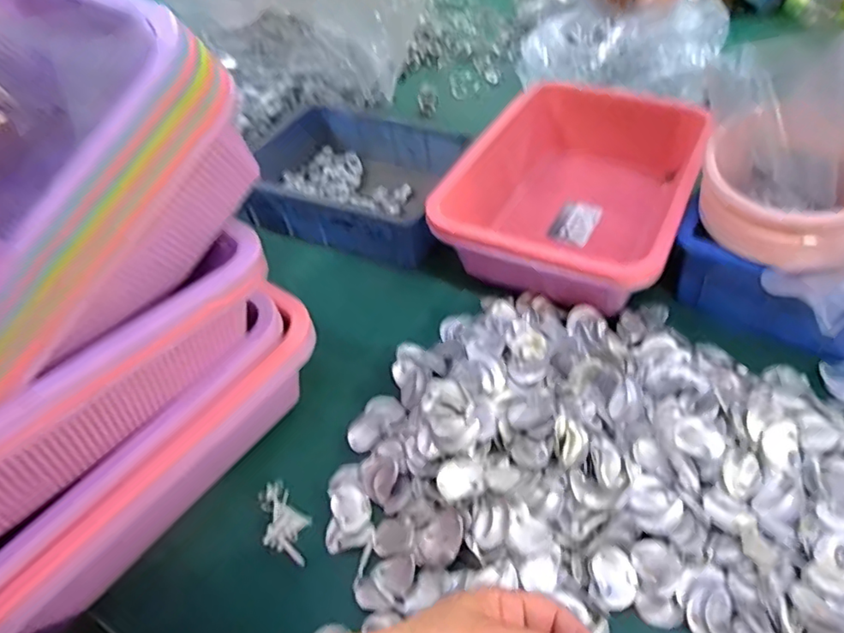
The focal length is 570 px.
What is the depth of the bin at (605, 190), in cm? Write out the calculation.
Edges: (436, 184), (671, 250)
True size ≈ 26.3 cm
Size in pixels = √((671 - 436)² + (250 - 184)²) = 244 px
Depth = focal length × true size / size in pixels = 570 × 26.3 / 244 = 61.4 cm
